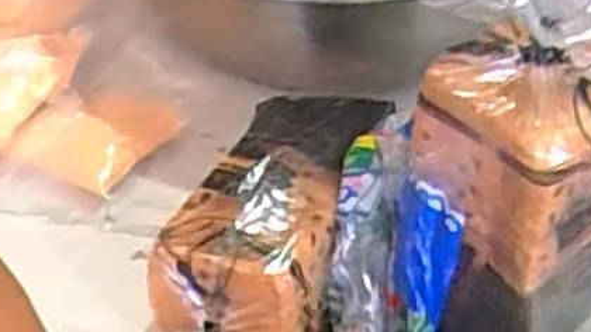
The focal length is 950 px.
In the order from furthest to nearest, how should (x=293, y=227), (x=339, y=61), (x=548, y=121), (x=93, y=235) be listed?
(x=339, y=61)
(x=93, y=235)
(x=293, y=227)
(x=548, y=121)

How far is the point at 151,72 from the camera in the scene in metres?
1.00

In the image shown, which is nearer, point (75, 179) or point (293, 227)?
point (293, 227)

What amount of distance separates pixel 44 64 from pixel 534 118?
0.54 m

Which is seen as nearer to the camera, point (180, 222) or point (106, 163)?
point (180, 222)

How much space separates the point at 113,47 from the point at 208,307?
0.47 m

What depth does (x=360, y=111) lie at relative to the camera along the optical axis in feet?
2.45

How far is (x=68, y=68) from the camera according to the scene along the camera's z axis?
0.94 metres

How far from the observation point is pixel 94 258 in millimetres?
811

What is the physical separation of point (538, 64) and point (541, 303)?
18.2 cm

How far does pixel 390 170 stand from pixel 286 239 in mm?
99

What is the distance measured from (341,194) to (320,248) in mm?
46

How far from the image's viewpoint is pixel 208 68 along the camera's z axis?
1004mm

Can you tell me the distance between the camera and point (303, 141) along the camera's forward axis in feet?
2.42

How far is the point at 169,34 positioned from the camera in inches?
39.04

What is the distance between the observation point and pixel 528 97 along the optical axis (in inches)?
22.87

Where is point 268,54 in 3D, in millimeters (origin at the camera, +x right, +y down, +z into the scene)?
(-28, -114, 964)

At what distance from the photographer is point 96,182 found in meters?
0.86

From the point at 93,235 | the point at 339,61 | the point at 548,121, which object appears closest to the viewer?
the point at 548,121

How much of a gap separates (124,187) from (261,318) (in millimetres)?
253

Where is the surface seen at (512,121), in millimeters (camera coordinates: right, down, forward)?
(130, -27, 578)

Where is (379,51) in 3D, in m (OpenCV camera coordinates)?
(0.080, -0.111, 0.921)

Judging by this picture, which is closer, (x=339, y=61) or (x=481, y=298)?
(x=481, y=298)
